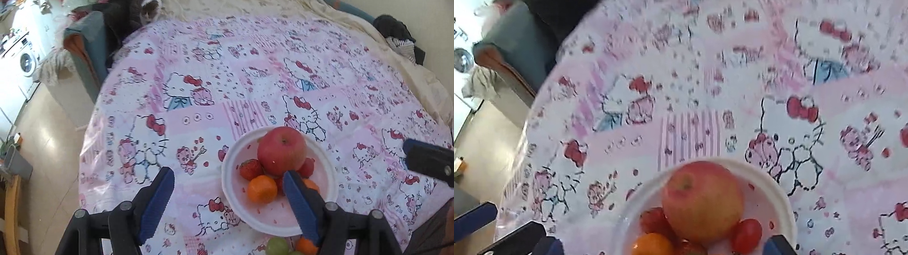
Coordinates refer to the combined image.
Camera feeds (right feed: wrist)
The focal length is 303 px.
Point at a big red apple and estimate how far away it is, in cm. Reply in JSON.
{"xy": [703, 200], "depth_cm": 26.3}
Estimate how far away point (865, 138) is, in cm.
26.6
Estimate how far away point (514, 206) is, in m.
0.443
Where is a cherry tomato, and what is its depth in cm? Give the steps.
Position in the image: (746, 236)
Opposite edges: (737, 254), (755, 219)
Apparent size = sqrt((755 - 737)**2 + (254 - 219)**2) = 39 px
Real size ~ 3.7 cm
Depth = focal length * real size / apparent size = 303 * 3.7 / 39 = 28.7 cm
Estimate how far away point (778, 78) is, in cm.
36.9
